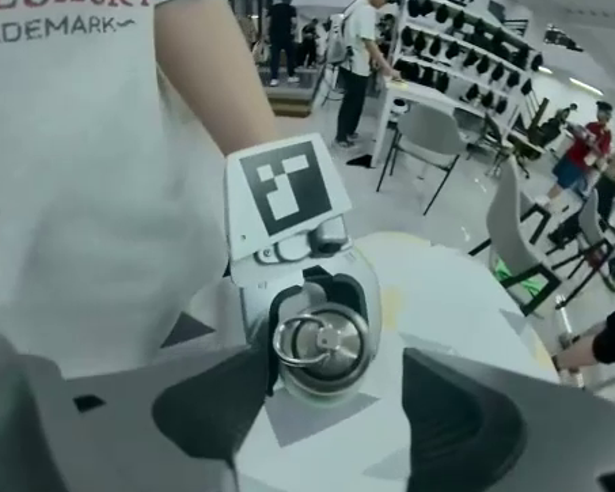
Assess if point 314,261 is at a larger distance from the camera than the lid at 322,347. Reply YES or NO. YES.
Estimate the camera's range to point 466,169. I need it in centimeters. 200.6 cm.
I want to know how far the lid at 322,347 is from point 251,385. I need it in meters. 0.045 m.
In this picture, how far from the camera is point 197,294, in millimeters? 274 mm.
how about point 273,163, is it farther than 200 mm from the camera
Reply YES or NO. NO.
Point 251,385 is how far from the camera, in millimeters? 79 mm.
